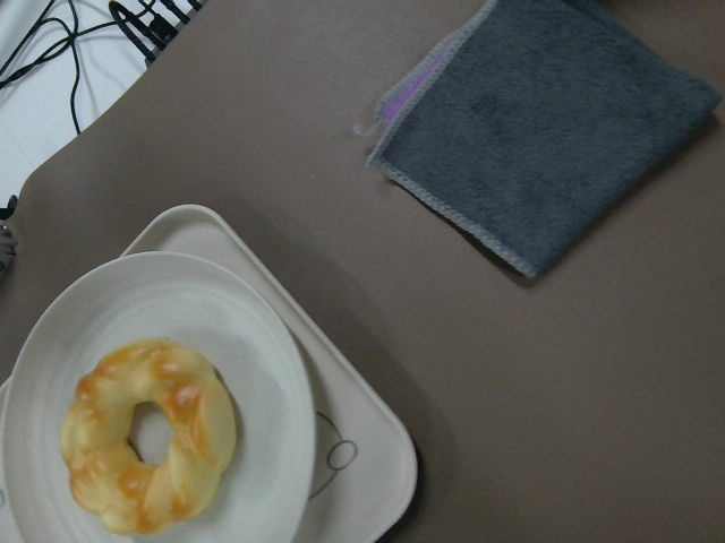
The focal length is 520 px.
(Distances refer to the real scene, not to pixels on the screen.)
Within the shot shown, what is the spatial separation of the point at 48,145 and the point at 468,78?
430 mm

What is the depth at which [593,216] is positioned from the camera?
0.833 feet

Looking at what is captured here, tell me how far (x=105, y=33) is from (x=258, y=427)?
434mm

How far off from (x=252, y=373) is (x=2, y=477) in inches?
6.74

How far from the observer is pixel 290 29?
330 mm

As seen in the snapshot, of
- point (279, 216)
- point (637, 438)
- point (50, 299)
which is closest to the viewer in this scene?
point (637, 438)

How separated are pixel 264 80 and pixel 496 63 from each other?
143mm

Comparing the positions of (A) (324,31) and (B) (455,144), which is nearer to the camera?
(B) (455,144)

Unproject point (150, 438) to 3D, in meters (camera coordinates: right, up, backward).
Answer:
(-0.127, -0.100, -0.311)

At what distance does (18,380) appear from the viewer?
324 mm

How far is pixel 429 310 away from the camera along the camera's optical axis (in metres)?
0.279

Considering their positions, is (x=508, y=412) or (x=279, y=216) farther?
(x=279, y=216)

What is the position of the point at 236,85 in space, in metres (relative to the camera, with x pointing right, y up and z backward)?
(-0.082, 0.118, -0.335)

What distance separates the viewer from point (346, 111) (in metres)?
0.310

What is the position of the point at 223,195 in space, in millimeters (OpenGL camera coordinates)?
(-87, 47, -326)

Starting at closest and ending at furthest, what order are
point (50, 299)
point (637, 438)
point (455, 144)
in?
1. point (637, 438)
2. point (455, 144)
3. point (50, 299)

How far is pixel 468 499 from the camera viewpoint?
260 millimetres

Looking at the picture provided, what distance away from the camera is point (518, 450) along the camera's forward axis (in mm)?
256

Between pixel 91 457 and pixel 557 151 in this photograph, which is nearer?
pixel 557 151

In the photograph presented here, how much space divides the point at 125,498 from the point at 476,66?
296 mm

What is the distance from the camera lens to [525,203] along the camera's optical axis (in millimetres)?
261

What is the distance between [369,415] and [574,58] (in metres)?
0.213

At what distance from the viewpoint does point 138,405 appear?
316 mm
